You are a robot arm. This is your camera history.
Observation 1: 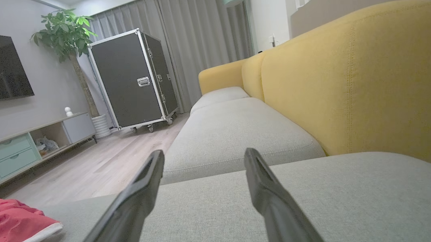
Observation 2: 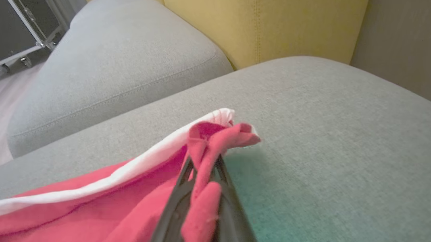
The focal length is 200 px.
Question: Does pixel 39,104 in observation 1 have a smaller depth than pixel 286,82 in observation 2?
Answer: no

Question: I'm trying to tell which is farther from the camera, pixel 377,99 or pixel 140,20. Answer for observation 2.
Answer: pixel 140,20

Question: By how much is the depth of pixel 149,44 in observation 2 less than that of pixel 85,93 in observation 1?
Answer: 2.44 metres

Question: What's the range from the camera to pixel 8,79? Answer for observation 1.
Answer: approx. 2.02 metres

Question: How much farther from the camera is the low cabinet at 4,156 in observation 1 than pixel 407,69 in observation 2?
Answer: 1.12 metres

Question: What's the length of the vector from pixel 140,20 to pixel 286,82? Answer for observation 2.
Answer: approx. 0.65 metres

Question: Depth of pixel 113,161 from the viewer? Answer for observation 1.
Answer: approx. 1.86 metres

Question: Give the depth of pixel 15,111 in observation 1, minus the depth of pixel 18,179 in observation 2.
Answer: 1.83 metres

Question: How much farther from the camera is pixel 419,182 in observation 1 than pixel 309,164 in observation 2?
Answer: 0.15 metres

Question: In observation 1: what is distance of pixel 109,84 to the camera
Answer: approx. 2.54 metres

